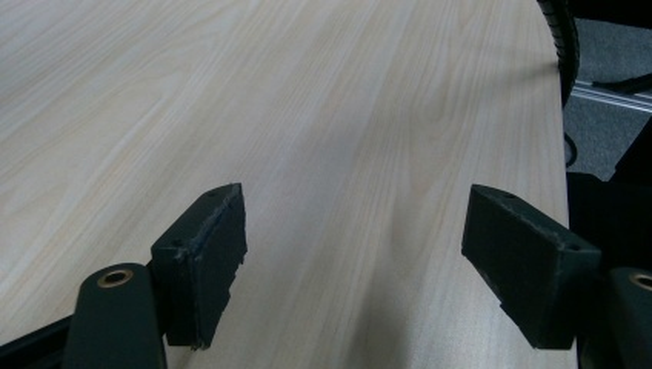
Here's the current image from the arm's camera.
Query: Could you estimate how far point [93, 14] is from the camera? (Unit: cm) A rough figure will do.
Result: Depth: 25 cm.
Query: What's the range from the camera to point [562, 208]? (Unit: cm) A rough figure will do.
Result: The depth is 16 cm.
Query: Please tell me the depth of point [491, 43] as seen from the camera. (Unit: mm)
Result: About 234 mm from the camera.
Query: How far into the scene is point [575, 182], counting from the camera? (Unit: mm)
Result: It's roughly 266 mm from the lens.
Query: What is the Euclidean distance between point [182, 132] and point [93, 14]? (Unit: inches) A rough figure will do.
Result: Best guess: 6 in.
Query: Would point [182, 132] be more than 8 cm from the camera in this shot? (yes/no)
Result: Yes
